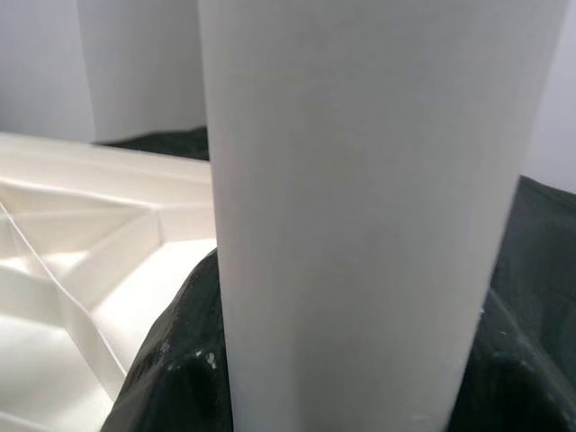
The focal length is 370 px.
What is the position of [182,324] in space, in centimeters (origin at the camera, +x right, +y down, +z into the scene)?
(-1.8, 1.9, 6.1)

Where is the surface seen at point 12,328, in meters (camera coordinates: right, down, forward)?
(-0.160, 0.067, 0.210)

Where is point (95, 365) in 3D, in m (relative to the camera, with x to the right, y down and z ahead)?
(-0.103, 0.083, 0.194)

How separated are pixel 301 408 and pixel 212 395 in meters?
0.014

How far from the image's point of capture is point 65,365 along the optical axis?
7.55 inches

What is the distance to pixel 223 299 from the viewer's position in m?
0.058

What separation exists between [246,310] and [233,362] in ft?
0.035

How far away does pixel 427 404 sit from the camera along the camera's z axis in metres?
0.056

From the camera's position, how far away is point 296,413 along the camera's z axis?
0.057 meters

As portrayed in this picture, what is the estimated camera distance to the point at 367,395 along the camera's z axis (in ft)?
0.179

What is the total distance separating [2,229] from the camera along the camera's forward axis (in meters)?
0.288

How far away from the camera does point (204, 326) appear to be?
6.0 centimetres

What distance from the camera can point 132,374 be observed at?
58 millimetres

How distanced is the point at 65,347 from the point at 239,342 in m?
0.196

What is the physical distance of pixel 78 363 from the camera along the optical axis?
0.637 ft

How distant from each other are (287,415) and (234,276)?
0.024 m
